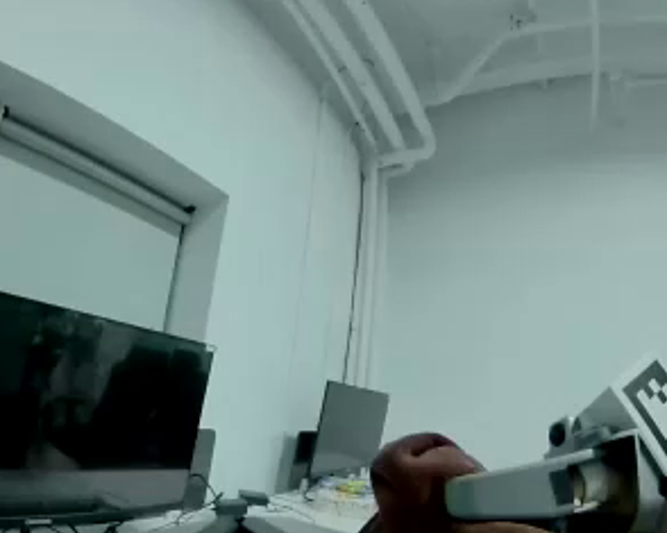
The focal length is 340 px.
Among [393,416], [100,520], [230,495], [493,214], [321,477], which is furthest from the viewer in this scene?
[493,214]

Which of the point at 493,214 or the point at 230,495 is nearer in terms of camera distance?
the point at 230,495

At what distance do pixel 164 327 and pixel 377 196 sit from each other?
1740 mm

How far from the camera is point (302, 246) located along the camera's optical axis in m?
1.604

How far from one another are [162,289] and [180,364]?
23.34 inches

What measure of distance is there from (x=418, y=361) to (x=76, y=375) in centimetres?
193.8

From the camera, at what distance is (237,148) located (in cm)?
126.7

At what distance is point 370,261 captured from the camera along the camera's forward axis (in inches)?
85.16

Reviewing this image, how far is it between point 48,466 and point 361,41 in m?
2.334

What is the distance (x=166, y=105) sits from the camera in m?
0.979

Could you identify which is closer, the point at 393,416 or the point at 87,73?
the point at 87,73

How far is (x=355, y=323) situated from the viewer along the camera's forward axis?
6.626 feet

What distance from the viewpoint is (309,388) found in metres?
1.531

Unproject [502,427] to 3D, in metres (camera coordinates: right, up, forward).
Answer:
(0.965, -0.818, 1.733)

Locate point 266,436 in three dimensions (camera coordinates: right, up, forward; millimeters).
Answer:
(-239, -656, 1198)

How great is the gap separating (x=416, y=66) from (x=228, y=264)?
78.06 inches

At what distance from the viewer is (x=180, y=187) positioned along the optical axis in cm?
110.7

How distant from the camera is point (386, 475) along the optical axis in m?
0.209

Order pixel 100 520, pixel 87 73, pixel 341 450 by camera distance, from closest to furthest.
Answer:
pixel 100 520
pixel 87 73
pixel 341 450

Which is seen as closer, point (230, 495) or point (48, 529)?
point (48, 529)

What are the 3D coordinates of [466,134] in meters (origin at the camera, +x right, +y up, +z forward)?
(0.971, 0.960, 2.554)

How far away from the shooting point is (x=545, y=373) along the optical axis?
1771 millimetres

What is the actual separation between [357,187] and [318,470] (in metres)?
1.769
